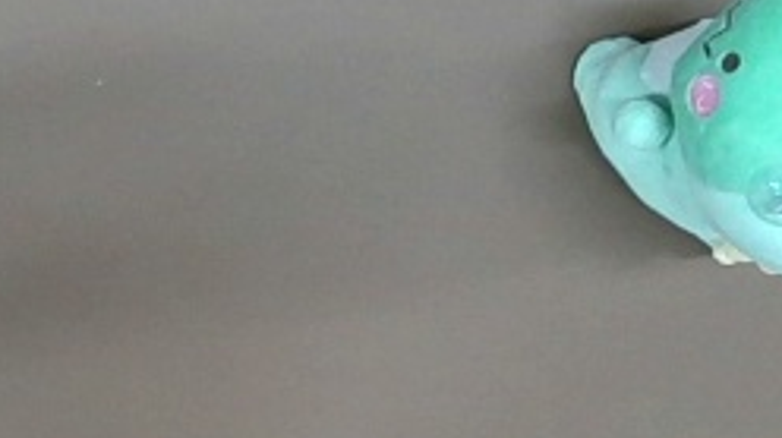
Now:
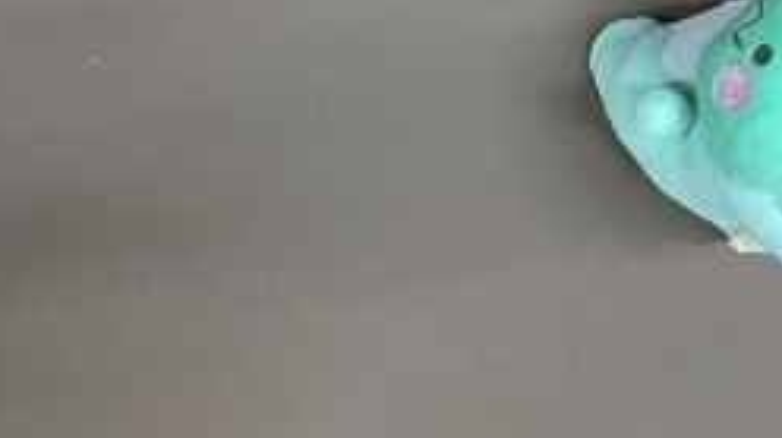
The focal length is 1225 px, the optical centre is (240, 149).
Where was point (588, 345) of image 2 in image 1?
[579, 357]
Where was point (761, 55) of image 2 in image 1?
[729, 62]
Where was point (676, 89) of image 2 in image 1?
[653, 102]
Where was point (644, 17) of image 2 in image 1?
[625, 37]
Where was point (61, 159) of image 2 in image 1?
[67, 177]
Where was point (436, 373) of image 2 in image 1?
[432, 386]
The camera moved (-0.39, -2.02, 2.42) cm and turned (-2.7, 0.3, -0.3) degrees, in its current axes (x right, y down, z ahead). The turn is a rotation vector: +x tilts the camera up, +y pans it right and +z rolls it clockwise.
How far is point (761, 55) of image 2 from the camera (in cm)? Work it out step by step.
Same point in image 1: (729, 62)
Lens distortion: small
Without the rotation = (729, 62) rotated by (2.7, -0.3, 0.3) degrees = (724, 7)
Parallax in y = 7 - 55 = -48 px
Pixels from centre = 7 - 149 = -142 px
Depth = (focal length * move down - pixels from centre * move ahead) / parallax = (1225 * (-2.02) - (-142) * 2.42) / (-48) = (-2474.5 - (-343.64)) / (-48) = -2130.86 / (-48) = 44.4 cm
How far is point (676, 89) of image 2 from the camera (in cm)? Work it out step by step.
Same point in image 1: (653, 102)
Lens distortion: small
Without the rotation = (653, 102) rotated by (2.7, -0.3, 0.3) degrees = (647, 46)
Parallax in y = 46 - 89 = -43 px
Pixels from centre = 46 - 149 = -103 px
Depth = (focal length * move down - pixels from centre * move ahead) / parallax = (1225 * (-2.02) - (-103) * 2.42) / (-43) = (-2474.5 - (-249.26)) / (-43) = -2225.24 / (-43) = 51.7 cm
